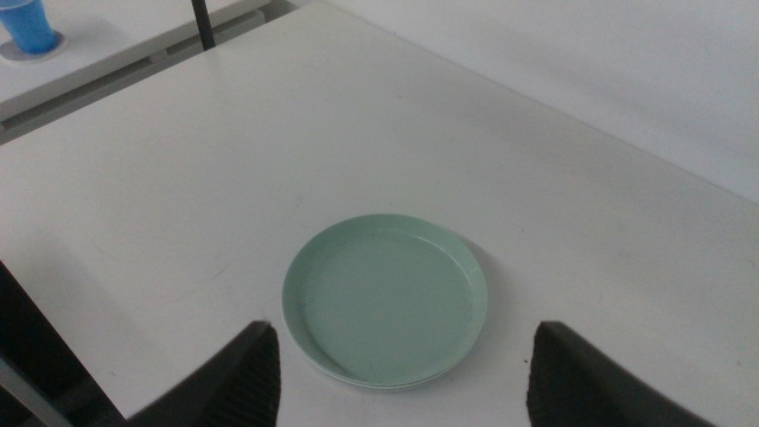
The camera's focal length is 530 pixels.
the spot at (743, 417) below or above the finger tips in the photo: Below.
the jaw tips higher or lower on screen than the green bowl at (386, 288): Lower.
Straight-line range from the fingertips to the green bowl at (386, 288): 39 centimeters.
